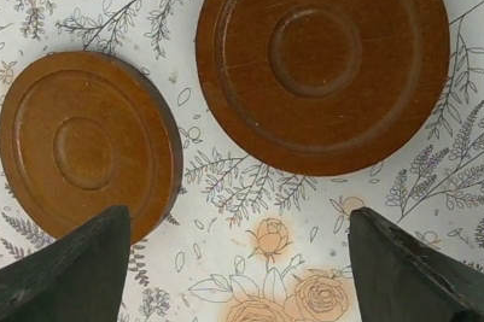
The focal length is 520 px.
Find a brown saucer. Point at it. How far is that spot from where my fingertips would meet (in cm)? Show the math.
Where the fingertips would meet: pixel (238, 218), depth ≈ 14.9 cm
Brown saucer: pixel (324, 30), depth ≈ 22.2 cm
Ahead = object depth - fingertip depth = 22.2 - 14.9 = 7.3 cm
Right of the fingertips ≈ 3.6 cm
Down from the fingertips ≈ -7.1 cm
Distance = √(ahead² + right² + down²) = √(7.3² + 3.6² + (-7.1)²) = 10.8 cm
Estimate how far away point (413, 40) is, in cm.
20.9
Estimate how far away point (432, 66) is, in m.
0.208
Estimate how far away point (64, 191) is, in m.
0.288
